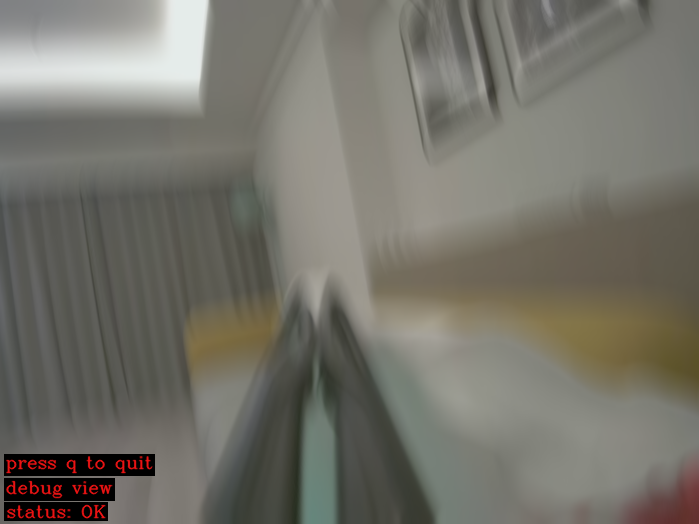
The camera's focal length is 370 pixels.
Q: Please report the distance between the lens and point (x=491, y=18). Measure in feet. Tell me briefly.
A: It's 4.5 feet away.
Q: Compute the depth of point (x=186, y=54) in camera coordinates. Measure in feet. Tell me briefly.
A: 7.4 feet from the camera.
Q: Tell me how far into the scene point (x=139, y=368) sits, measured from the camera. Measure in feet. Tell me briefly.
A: I'd say 9.8 feet.
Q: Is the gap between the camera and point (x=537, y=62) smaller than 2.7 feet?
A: No
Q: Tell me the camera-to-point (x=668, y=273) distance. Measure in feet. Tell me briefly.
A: It's 2.5 feet away.
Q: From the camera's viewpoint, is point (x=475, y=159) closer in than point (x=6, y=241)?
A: Yes
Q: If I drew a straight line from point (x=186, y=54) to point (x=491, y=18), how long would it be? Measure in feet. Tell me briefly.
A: My estimate is 6.1 feet.
